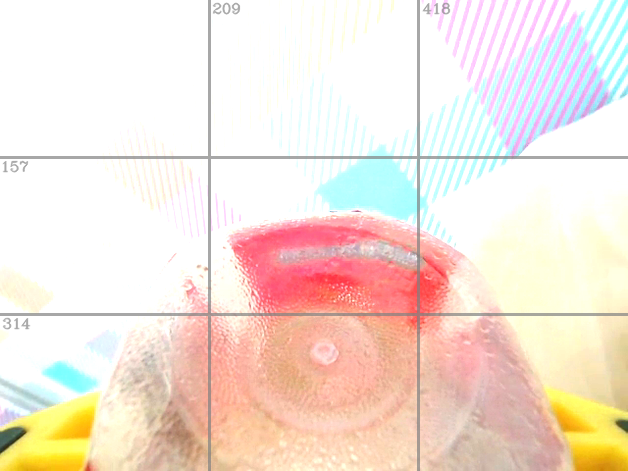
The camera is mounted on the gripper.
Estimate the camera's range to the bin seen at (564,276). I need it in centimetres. The camera sees the bin seen at (564,276) at a depth of 28.6 cm.
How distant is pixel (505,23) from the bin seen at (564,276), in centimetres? As the crow flies, the bin seen at (564,276) to pixel (505,23) is 20.0 cm.
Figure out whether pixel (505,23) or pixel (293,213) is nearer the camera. Checking pixel (293,213) against pixel (505,23), the one with less depth is pixel (505,23).
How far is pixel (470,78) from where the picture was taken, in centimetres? The distance from the camera to pixel (470,78) comes out to 32.5 cm.
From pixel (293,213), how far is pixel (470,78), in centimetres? As the crow flies, pixel (293,213) to pixel (470,78) is 21.7 cm.
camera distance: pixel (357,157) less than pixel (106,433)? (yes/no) No.
